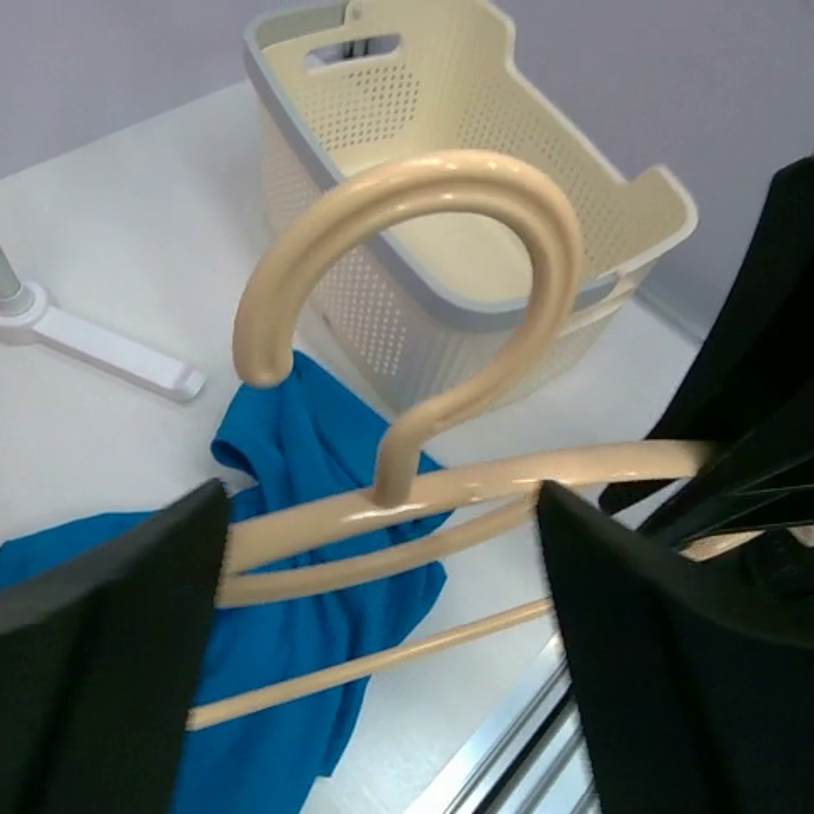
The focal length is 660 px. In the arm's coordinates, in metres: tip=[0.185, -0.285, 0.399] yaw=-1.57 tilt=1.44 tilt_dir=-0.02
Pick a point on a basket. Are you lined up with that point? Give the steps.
Basket: at (421, 304)
Spot straight below the gripper: (380, 508)
Error right in the image ≈ 0.055 m
Error up in the image ≈ 0.249 m
Image right, in the arm's axes = (cos(yaw), sin(yaw)) = (cos(-1.57), sin(-1.57)) = (0.001, -1.000)
Image up, in the arm's axes = (-sin(yaw), cos(yaw)) = (1.000, 0.001)
Move = error right · image right + error up · image up = 0.055 · (0.001, -1.000) + 0.249 · (1.000, 0.001) = (0.249, -0.055) m
Goal = tip + move = (0.185, -0.285) + (0.249, -0.055) = (0.434, -0.340) m
Length of the move = √(0.249² + (-0.055)²) = 0.255 m
Lined up (within 0.02 m)? 0.255 ≥ 0.02, so no
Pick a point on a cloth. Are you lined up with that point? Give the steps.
Cloth: at (301, 436)
Spot straight below the gripper: (380, 508)
Error right in the image ≈ -0.017 m
Error up in the image ≈ 0.206 m
Image right, in the arm's axes = (cos(yaw), sin(yaw)) = (cos(-1.57), sin(-1.57)) = (0.001, -1.000)
Image up, in the arm's axes = (-sin(yaw), cos(yaw)) = (1.000, 0.001)
Move = error right · image right + error up · image up = -0.017 · (0.001, -1.000) + 0.206 · (1.000, 0.001) = (0.206, 0.017) m
Goal = tip + move = (0.185, -0.285) + (0.206, 0.017) = (0.391, -0.268) m
Length of the move = √(0.206² + 0.017²) = 0.207 m
Lined up (within 0.02 m)? 0.207 ≥ 0.02, so no
